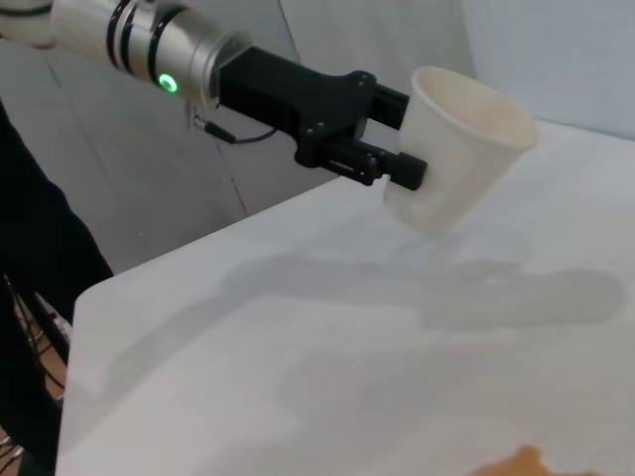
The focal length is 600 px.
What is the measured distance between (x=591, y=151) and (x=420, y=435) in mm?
414

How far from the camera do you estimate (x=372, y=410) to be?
0.402 metres

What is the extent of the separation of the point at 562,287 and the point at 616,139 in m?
0.273

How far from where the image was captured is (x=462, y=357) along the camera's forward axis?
421 mm

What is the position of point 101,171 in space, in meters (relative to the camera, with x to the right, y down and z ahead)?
(-0.703, -0.217, 1.911)

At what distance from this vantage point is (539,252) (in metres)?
0.507

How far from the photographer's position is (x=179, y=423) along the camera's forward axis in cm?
45.2

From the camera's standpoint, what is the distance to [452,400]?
1.272 ft

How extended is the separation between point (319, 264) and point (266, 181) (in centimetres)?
150.3

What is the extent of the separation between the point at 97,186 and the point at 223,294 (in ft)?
4.807

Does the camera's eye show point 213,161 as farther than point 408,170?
Yes

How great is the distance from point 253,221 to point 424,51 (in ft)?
2.216

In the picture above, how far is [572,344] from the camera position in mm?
400

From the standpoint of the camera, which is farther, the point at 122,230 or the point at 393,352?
the point at 122,230

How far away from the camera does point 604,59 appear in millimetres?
621

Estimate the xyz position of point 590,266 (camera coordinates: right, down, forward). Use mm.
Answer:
(206, 21, 468)

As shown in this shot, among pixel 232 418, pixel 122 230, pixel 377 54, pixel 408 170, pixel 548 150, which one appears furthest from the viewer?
pixel 122 230

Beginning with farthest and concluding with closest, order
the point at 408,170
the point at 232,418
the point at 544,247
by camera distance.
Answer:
the point at 544,247 > the point at 232,418 > the point at 408,170

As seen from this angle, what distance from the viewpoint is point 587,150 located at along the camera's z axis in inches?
25.52

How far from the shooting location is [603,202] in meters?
0.546

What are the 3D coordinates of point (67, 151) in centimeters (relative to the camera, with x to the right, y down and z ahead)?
(-78.8, -27.2, 186.2)

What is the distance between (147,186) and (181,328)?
4.852 feet

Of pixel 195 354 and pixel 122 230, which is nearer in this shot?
pixel 195 354
